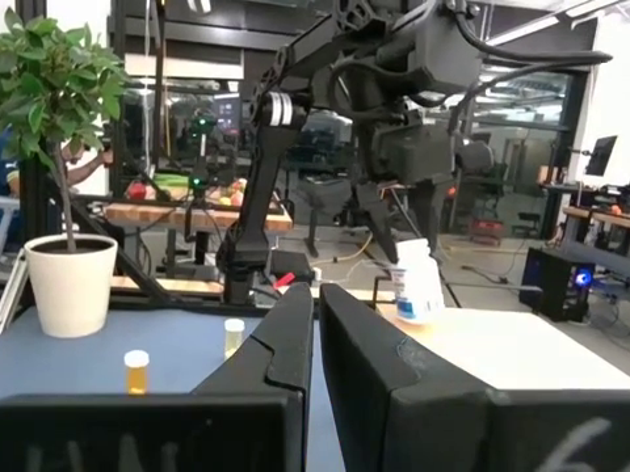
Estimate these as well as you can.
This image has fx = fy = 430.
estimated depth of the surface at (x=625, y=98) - 4.05 metres.
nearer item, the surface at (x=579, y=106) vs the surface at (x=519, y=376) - The surface at (x=519, y=376).
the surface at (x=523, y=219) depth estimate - 4.82 metres.
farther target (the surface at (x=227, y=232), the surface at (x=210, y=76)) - The surface at (x=210, y=76).
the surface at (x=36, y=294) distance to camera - 0.61 metres.
